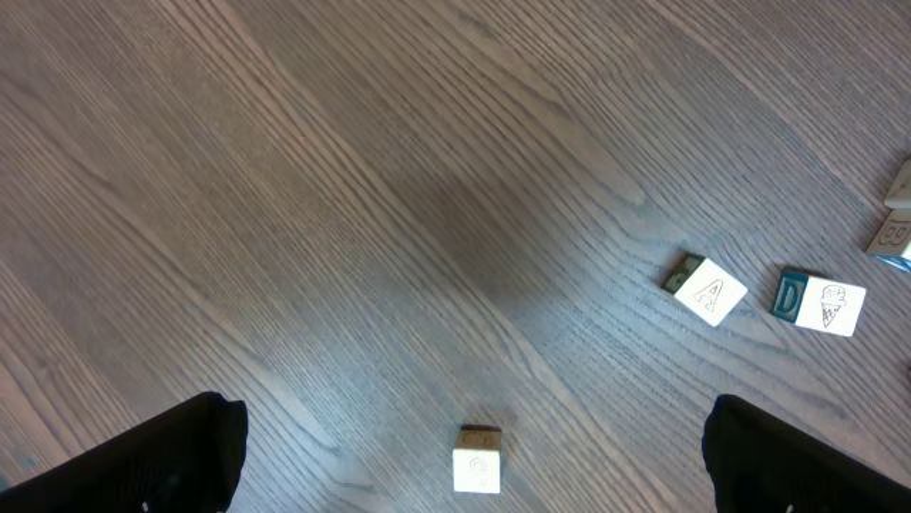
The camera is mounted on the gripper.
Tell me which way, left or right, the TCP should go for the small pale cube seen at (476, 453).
Compared with the jaws, the small pale cube seen at (476, 453) is off to the right.
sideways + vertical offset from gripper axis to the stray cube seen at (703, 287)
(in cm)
The in-plane displacement from the gripper axis to the stray cube seen at (703, 287) amounts to 14.6 centimeters right and 6.3 centimeters down.
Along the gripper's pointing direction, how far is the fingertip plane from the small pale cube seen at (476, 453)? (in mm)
The along-axis distance from the fingertips to the small pale cube seen at (476, 453) works out to 144 millimeters.
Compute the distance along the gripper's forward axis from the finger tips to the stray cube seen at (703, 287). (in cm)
The gripper's remaining advance to be level with the stray cube seen at (703, 287) is 16.5 centimeters.
